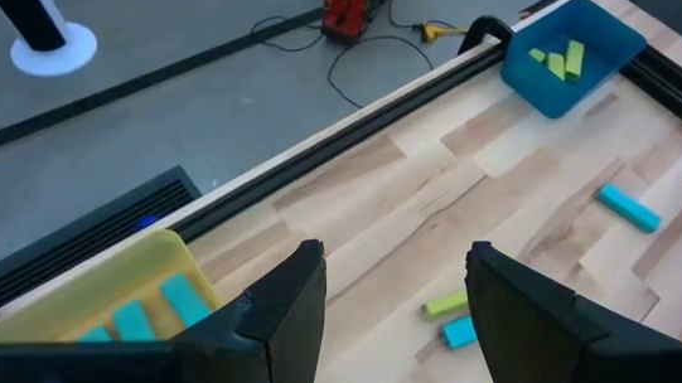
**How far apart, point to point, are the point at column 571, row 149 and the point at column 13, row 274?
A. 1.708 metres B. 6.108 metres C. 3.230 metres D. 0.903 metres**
D

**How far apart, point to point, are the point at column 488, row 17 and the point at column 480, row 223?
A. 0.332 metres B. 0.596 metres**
A

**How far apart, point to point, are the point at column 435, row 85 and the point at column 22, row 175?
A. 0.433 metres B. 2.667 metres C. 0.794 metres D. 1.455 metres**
D

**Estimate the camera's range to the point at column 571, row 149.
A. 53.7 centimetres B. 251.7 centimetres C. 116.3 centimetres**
A

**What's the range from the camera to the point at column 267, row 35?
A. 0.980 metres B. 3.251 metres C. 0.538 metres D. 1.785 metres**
D

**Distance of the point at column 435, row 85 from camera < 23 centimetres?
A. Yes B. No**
B

